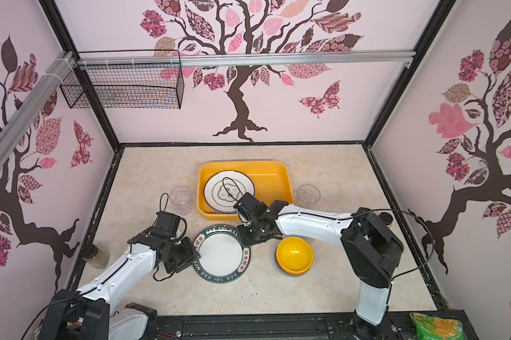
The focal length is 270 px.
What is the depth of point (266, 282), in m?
0.853
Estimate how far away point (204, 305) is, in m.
0.814
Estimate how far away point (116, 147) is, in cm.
124.8
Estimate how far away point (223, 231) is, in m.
0.944
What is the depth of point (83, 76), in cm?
96.4
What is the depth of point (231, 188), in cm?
105.9
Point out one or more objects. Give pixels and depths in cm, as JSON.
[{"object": "white plate dark green rim", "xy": [225, 259], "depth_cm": 88.5}, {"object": "black base rail", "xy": [319, 333], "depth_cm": 76.5}, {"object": "yellow plastic bin", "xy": [271, 179], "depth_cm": 109.8}, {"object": "black wire basket", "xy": [146, 86], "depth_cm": 81.3}, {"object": "yellow bottle", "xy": [385, 216], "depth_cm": 87.9}, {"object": "yellow upturned bowl", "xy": [294, 256], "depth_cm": 87.0}]
